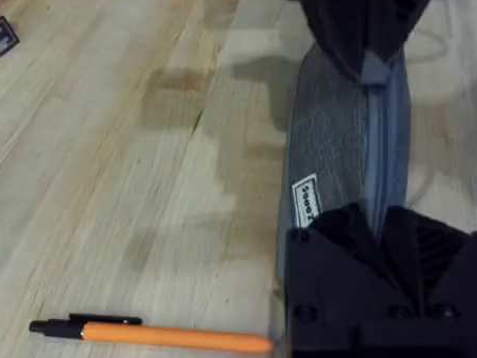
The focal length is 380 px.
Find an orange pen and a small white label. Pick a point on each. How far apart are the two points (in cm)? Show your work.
Orange pen: at (93, 327), depth ~ 22.7 cm
Small white label: at (305, 189), depth ~ 23.7 cm
Gap in the image plane ~ 15.1 cm
Depth gap = 23.7 - 22.7 = 1.0 cm
Distance = sqrt(gap in the image plane**2 + depth gap**2) = sqrt(15.1**2 + 1.0**2) = 15.1 cm
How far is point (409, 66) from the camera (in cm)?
36.8
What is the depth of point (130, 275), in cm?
25.4
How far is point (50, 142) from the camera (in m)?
0.309
